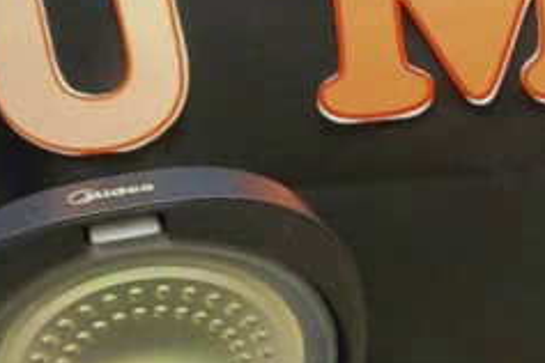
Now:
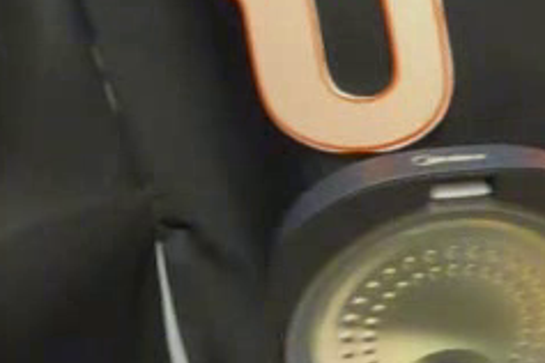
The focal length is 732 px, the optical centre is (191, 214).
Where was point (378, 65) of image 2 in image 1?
[111, 59]
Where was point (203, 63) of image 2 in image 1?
out of view
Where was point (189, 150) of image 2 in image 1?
out of view
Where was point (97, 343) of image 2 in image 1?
out of view
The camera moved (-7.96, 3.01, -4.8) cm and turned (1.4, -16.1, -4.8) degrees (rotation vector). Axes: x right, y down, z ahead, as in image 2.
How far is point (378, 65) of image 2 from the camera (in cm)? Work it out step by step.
Match in image 1: (111, 59)
Lens distortion: too large to triangulate
Estimated depth ≈ 86.9 cm
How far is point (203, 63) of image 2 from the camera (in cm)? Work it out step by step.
Match in image 1: out of view, so can't triangulate
Estimated depth ≈ 106.9 cm
